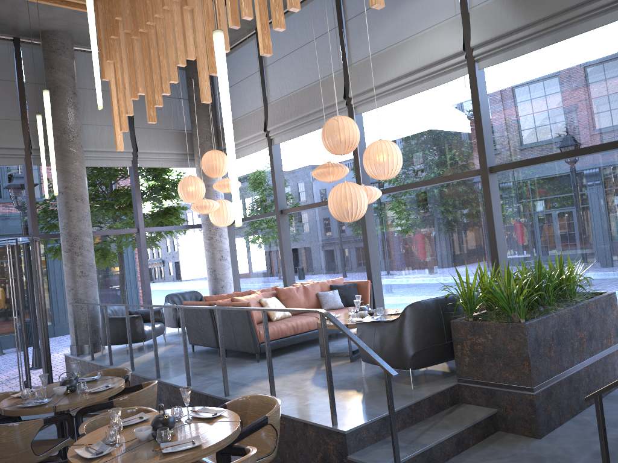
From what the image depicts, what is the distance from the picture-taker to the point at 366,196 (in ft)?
20.4

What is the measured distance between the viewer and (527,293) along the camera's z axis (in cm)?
470

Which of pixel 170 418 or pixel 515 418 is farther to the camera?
pixel 515 418

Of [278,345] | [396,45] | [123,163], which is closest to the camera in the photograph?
[278,345]

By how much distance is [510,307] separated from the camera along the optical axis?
14.3 feet

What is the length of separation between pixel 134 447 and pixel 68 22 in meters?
7.61

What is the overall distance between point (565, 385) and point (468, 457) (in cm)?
117

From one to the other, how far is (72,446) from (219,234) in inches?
281

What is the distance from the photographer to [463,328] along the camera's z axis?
15.2ft

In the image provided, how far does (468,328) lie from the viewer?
180 inches

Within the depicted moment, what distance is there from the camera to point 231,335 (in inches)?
268

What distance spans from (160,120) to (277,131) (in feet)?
8.74

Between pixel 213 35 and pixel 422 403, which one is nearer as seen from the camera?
pixel 213 35

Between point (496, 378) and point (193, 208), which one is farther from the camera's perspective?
point (193, 208)

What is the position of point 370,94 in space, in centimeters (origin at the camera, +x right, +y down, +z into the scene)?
(87, -195, 764)

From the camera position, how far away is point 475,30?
20.8 feet

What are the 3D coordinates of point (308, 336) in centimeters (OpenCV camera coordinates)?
(0, 138, 699)

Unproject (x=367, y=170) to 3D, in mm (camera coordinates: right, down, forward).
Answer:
(694, -715, 6313)

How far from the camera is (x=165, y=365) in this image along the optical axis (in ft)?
23.0

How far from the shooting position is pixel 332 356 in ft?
20.8

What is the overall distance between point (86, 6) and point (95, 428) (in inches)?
251

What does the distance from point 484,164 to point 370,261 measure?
7.53 ft

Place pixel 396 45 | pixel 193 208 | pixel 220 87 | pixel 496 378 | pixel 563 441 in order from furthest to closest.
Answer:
pixel 193 208
pixel 396 45
pixel 496 378
pixel 563 441
pixel 220 87
